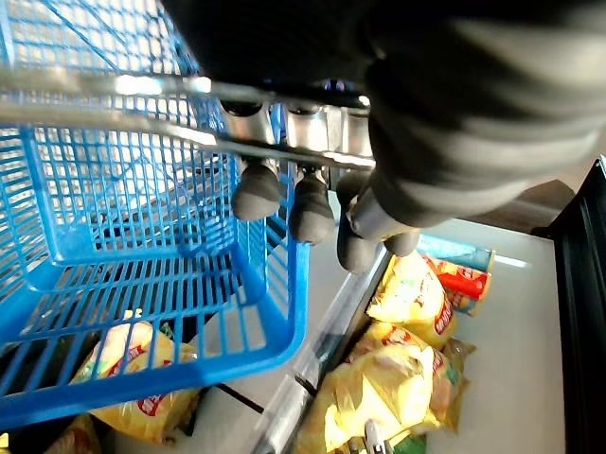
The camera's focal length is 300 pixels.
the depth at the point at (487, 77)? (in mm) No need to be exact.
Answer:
47
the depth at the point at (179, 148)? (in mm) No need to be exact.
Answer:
380
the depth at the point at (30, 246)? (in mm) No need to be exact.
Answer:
344
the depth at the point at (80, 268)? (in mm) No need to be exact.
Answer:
380
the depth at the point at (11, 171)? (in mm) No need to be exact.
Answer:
308
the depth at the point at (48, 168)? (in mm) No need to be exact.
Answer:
353
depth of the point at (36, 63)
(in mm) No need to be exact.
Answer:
302
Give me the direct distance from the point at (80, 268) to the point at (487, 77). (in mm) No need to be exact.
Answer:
466
